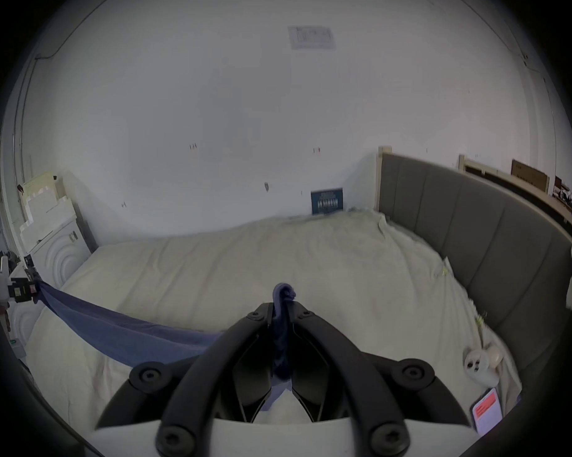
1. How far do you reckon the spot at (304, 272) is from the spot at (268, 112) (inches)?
28.4 inches
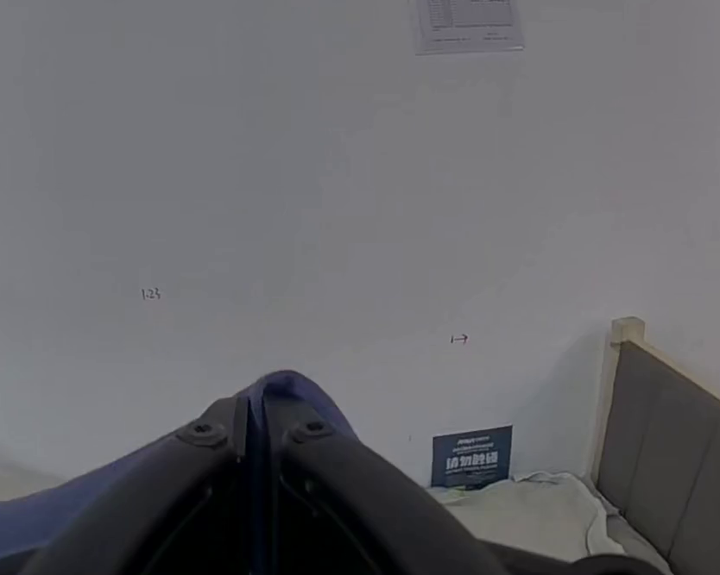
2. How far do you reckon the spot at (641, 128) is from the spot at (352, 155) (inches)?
24.7 inches
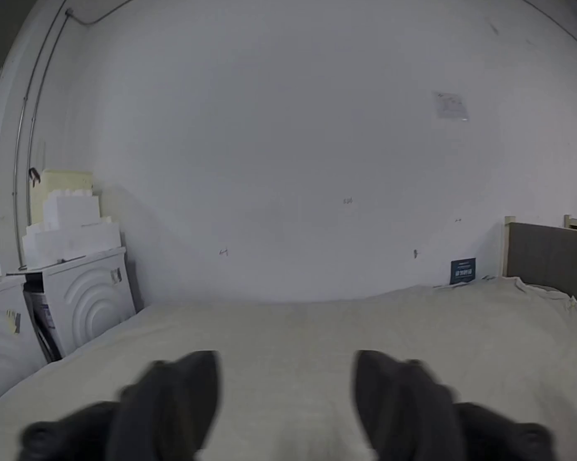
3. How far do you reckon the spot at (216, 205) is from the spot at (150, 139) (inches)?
24.5 inches
